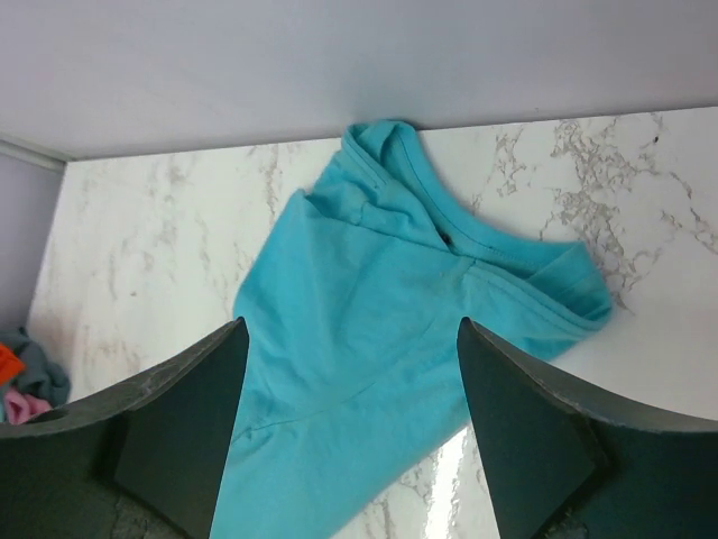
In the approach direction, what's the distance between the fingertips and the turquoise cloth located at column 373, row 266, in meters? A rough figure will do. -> Roughly 0.12 meters
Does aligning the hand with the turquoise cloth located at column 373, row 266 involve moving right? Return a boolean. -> True
